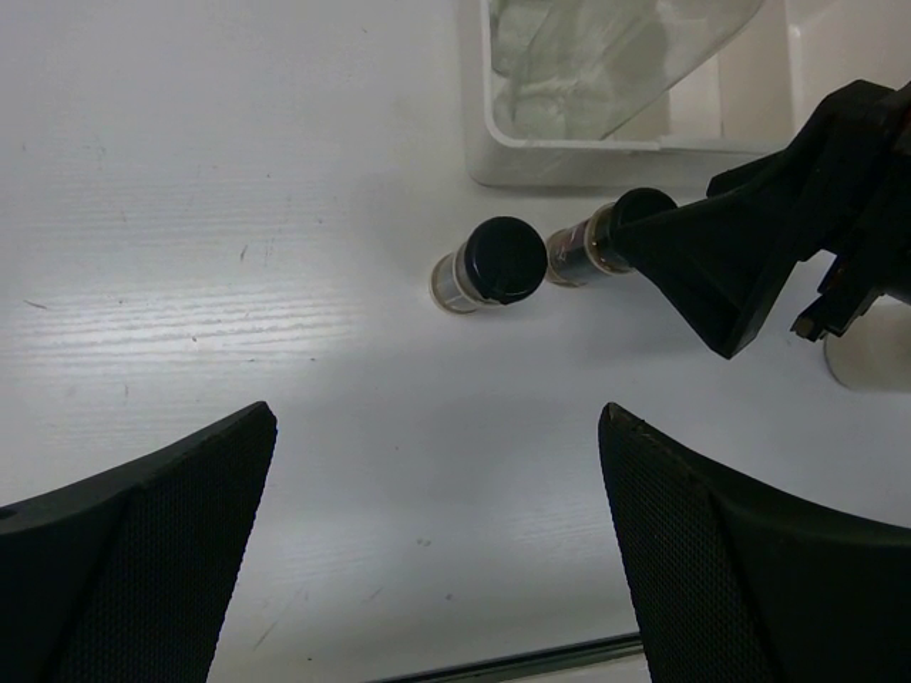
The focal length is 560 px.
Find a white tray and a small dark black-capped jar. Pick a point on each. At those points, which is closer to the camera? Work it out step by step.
White tray: pixel (745, 103), depth: about 38.0 cm
Small dark black-capped jar: pixel (498, 269), depth: about 26.1 cm
Comparison: 26.1 < 38.0
Answer: small dark black-capped jar
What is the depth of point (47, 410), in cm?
31.0
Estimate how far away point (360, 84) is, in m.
0.351
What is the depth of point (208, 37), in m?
0.332
